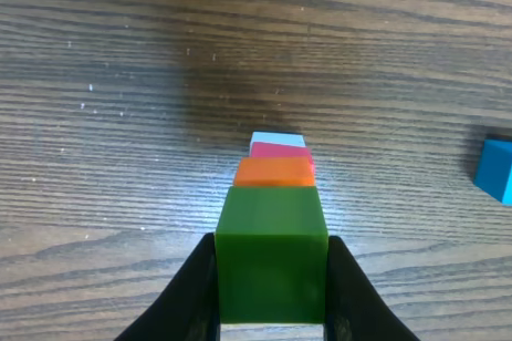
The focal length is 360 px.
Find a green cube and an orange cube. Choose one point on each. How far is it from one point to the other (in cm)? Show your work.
Green cube: pixel (270, 231), depth ~ 8.4 cm
Orange cube: pixel (263, 171), depth ~ 12.4 cm
Offset in the image plane ~ 1.2 cm
Depth offset = 12.4 - 8.4 = 4.0 cm
Straight-line distance = sqrt(offset in the image plane**2 + depth offset**2) = sqrt(1.2**2 + 4.0**2) = 4.2 cm
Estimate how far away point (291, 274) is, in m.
0.084
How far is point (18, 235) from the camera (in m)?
0.206
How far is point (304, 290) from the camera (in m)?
0.084
